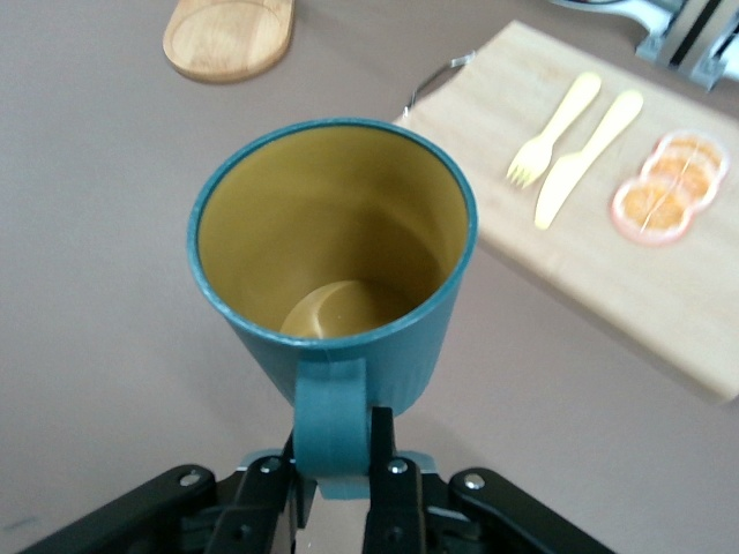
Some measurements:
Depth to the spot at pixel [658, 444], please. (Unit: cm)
29.1 centimetres
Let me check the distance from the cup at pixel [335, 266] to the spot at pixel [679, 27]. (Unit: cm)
44.7 centimetres
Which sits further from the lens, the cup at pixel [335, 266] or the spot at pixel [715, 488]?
the spot at pixel [715, 488]
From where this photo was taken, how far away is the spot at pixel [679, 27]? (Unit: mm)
422 millimetres
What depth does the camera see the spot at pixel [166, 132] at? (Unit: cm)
43.6 centimetres
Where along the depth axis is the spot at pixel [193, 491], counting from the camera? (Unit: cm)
10.6 centimetres
